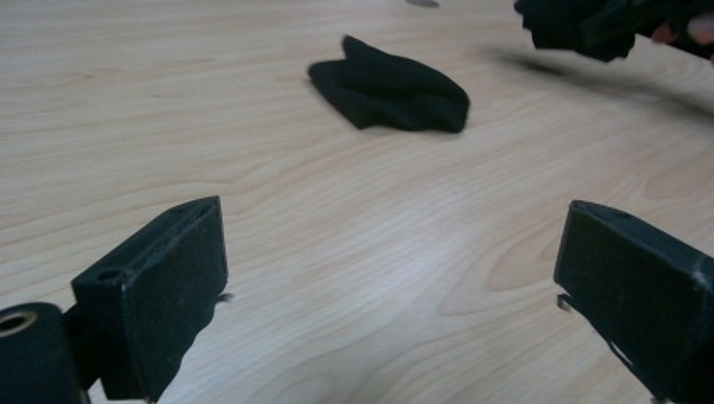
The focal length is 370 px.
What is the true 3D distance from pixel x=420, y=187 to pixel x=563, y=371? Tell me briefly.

4.5 inches

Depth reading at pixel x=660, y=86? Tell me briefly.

15.0 inches.

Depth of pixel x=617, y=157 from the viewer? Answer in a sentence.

It's 10.5 inches away.

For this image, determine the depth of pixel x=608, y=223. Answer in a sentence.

Its depth is about 3.0 inches.

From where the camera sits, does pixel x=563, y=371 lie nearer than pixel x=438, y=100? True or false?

true

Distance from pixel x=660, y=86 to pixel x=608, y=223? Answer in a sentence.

It's about 16.6 inches.

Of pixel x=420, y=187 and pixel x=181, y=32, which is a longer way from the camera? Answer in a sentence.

It would be pixel x=181, y=32.

